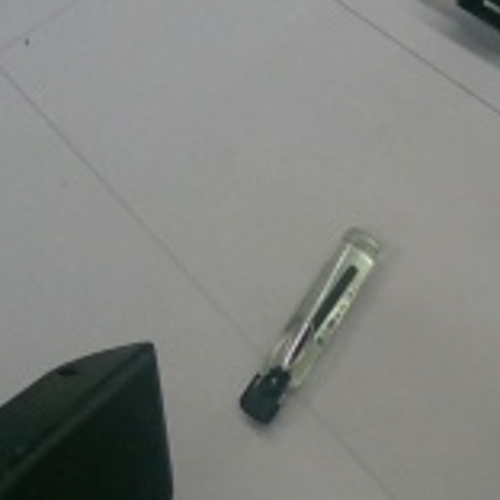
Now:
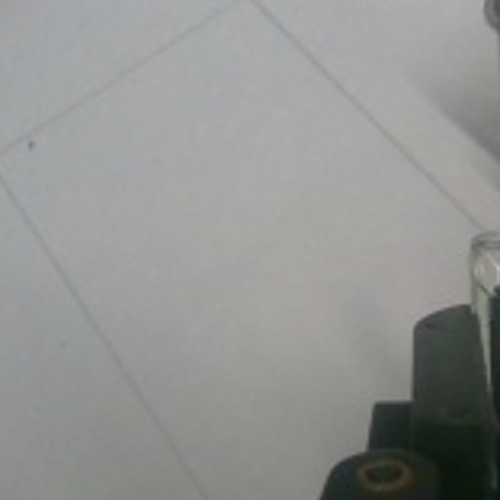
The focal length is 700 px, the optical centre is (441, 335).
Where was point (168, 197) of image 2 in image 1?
[149, 66]
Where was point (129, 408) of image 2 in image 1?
[123, 224]
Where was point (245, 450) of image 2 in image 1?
[226, 242]
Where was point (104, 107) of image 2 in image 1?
[89, 7]
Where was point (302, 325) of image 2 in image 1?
[272, 145]
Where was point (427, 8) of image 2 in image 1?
out of view
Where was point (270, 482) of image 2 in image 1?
[250, 263]
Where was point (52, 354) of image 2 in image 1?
[53, 192]
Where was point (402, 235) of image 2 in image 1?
[354, 71]
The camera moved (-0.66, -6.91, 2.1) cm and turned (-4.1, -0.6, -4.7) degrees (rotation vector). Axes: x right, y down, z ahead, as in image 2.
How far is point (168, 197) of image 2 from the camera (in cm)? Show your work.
In image 1: (149, 66)
Lens distortion: small
Corrected for the turn = (149, 66) rotated by (4.1, 0.6, 4.7) degrees = (174, -16)
Parallax in y = -16 - 197 = -213 px
Pixels from centre = -16 - 335 = -351 px
Depth = (focal length * move down - pixels from centre * move ahead) / parallax = (700 * (-6.91) - (-351) * 2.1) / (-213) = (-4837 - (-737.1)) / (-213) = -4099.9 / (-213) = 19.2 cm
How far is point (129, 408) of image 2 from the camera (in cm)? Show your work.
In image 1: (123, 224)
Lens distortion: small
Corrected for the turn = (123, 224) rotated by (4.1, 0.6, 4.7) degrees = (139, 147)
Parallax in y = 147 - 408 = -261 px
Pixels from centre = 147 - 335 = -188 px
Depth = (focal length * move down - pixels from centre * move ahead) / parallax = (700 * (-6.91) - (-188) * 2.1) / (-261) = (-4837 - (-394.8)) / (-261) = -4442.2 / (-261) = 17.0 cm
